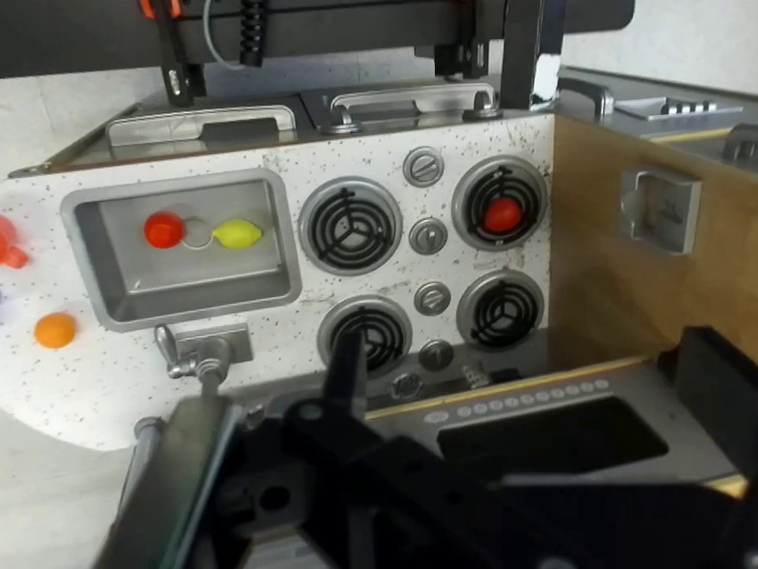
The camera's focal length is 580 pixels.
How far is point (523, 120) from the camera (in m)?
0.730
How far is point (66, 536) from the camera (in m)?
1.465
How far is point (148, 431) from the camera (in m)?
0.760
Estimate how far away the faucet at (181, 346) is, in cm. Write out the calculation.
Real span ~ 9.9 cm
Edge pixels: (154, 331), (226, 373)
Apparent span = sqrt((226 - 154)**2 + (373 - 331)**2) = 83 px
Depth = focal length * real span / apparent span = 580 * 9.9 / 83 = 69.2 cm
